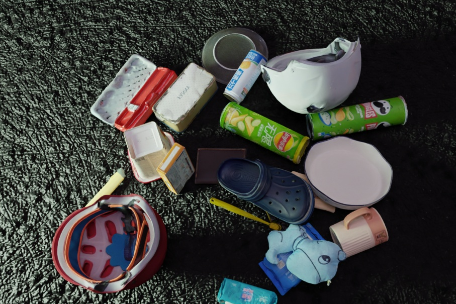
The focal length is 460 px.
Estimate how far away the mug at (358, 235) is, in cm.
102.1
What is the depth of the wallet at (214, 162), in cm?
112.4
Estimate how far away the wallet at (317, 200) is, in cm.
107.7
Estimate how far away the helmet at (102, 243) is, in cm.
100.7
